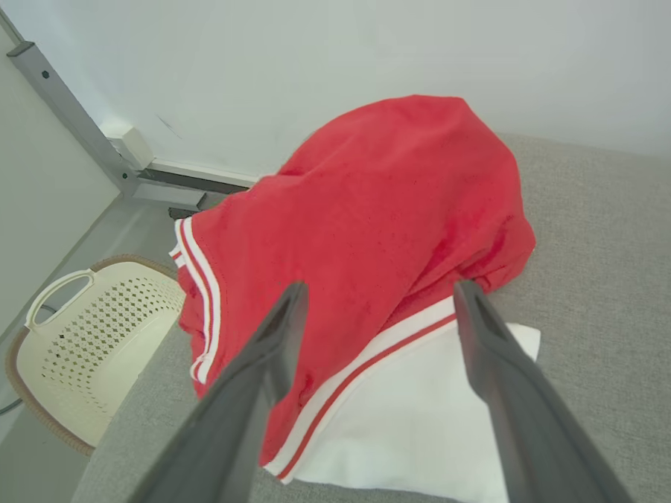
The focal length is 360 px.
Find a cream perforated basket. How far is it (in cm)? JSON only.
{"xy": [80, 353], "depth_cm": 58.9}
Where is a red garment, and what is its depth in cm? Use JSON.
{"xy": [384, 218], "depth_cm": 20.2}
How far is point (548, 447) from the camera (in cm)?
6.3
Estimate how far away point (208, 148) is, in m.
0.721
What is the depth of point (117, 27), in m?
0.557
